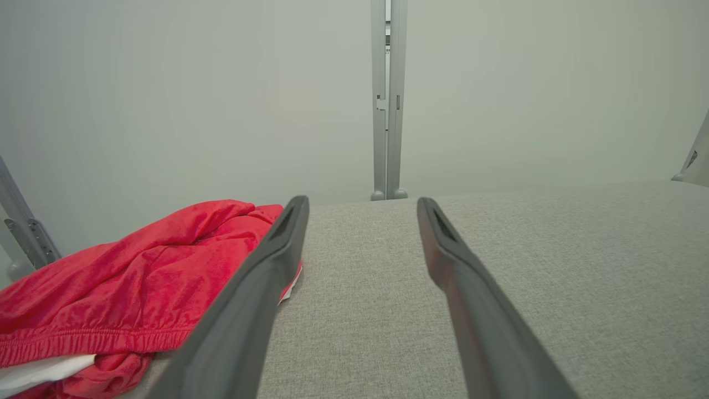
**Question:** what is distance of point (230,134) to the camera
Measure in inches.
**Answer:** 26.9 in from the camera.

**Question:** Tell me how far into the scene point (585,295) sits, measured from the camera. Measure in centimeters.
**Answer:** Depth: 25.6 cm.

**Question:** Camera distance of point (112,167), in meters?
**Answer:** About 0.693 m.

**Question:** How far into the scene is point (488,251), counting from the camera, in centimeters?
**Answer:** Approximately 31.8 cm.

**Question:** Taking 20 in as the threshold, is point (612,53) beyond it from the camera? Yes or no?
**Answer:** yes

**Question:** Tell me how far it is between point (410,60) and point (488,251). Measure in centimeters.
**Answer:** Roughly 50.4 cm.

